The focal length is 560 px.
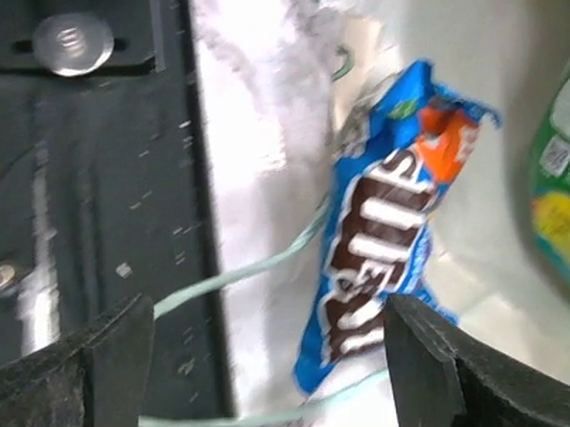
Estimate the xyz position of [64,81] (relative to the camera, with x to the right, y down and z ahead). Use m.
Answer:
(-0.092, -0.055, 0.235)

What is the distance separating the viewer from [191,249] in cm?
22.4

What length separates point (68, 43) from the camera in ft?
0.780

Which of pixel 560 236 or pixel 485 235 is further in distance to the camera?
pixel 485 235

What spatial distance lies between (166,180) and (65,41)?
73 millimetres

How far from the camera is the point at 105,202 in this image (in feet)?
0.734

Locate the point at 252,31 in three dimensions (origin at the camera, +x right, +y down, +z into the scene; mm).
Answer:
(-15, -83, 258)

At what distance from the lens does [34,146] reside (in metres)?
0.224

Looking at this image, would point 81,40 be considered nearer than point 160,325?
No

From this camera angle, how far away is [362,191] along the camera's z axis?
161 millimetres

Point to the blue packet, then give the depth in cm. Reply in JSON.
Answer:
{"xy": [385, 234], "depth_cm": 16.4}

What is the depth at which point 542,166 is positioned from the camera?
217 mm

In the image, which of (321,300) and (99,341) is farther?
(321,300)

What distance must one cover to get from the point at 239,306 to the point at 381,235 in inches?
3.10

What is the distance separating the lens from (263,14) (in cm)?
26.1

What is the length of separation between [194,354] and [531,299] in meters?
0.147

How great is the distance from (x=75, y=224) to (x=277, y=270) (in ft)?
0.268

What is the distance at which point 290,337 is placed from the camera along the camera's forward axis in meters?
0.219
